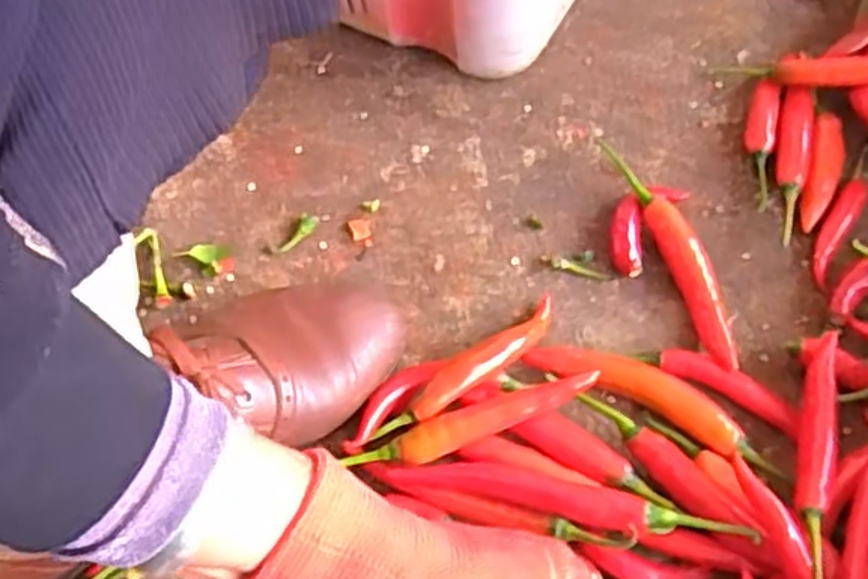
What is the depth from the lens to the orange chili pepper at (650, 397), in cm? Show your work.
Edge pixels: (535, 348), (760, 458)
Real size across the view ≈ 13.3 cm
Size in pixels = √((760 − 535)² + (458 − 348)²) = 250 px
Focal length ≈ 920 px
Depth = focal length × real size ÷ size in pixels = 920 × 13.3 ÷ 250 = 48.9 cm
